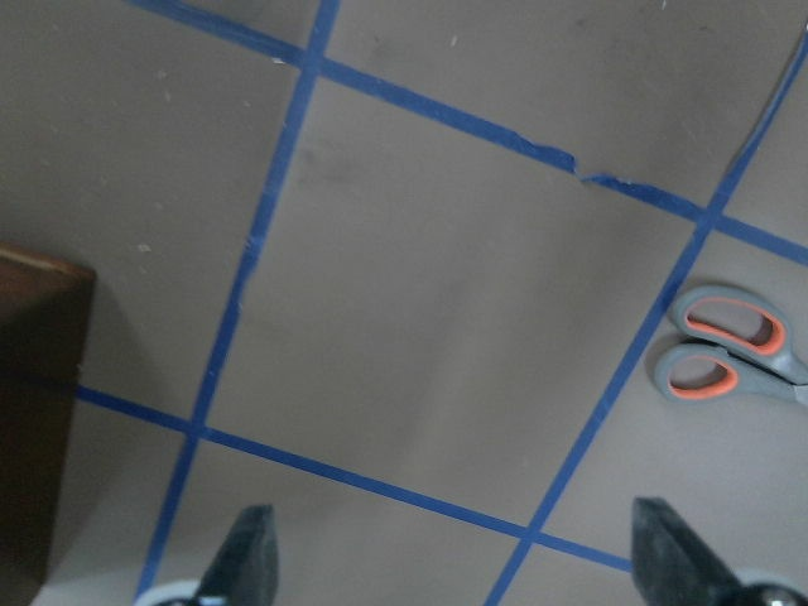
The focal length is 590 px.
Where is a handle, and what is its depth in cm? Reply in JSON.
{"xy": [773, 354], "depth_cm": 35.1}
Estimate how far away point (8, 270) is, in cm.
31.5
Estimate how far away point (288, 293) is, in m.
0.35
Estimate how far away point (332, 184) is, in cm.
32.9
